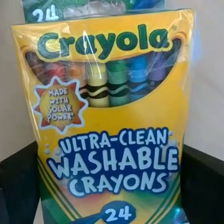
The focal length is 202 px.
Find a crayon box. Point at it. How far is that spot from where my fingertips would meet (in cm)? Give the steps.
Where the fingertips would meet: at (105, 149), depth ≈ 11.0 cm
Crayon box: at (104, 112), depth ≈ 7.8 cm
Forward = object depth - fingertip depth = 7.8 - 11.0 = -3.2 cm
Right of the fingertips ≈ -0.3 cm
Down from the fingertips ≈ -2.0 cm
Straight-line distance = √(forward² + right² + down²) = √((-3.2)² + (-0.3)² + (-2.0)²) = 3.8 cm
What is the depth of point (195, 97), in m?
0.110
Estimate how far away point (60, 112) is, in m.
0.079
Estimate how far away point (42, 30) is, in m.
0.075
